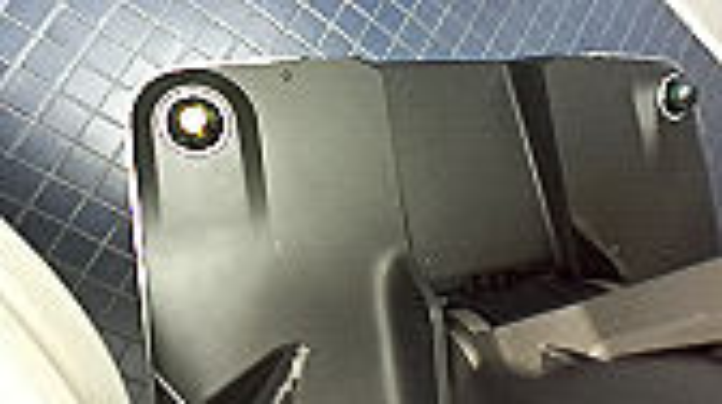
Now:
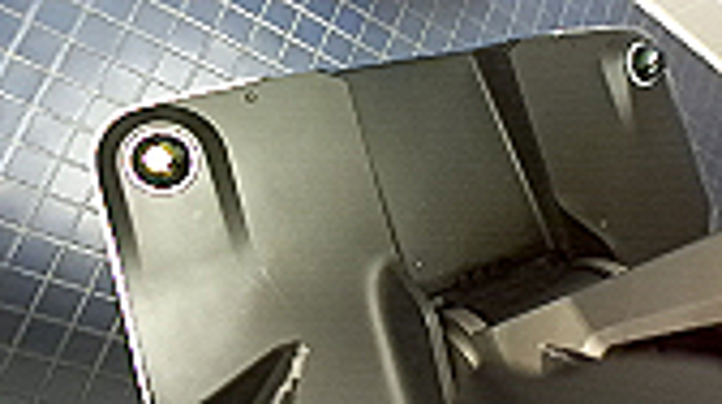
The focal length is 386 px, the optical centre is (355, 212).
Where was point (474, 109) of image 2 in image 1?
[501, 118]
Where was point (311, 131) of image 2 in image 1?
[342, 116]
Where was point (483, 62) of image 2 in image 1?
[515, 73]
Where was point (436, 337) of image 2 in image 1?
[438, 331]
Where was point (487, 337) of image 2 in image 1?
[491, 337]
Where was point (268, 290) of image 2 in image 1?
[279, 264]
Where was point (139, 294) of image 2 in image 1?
[155, 250]
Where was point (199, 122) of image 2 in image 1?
[236, 92]
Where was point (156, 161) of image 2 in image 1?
[191, 121]
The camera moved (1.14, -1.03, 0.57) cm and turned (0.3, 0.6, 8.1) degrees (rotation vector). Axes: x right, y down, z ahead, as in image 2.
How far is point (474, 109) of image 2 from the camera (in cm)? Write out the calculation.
Same point in image 1: (501, 118)
Lens distortion: small
Without the rotation = (501, 118) rotated by (-0.3, -0.6, -8.1) degrees = (482, 101)
Disparity in x = 482 - 474 = 8 px, too small to triangulate
Depth: about 45.4 cm
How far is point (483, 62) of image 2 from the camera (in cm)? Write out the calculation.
Same point in image 1: (515, 73)
Lens distortion: small
Without the rotation = (515, 73) rotated by (-0.3, -0.6, -8.1) degrees = (489, 55)
Disparity in y = 55 - 62 = -7 px, too small to triangulate
Depth: about 46.1 cm
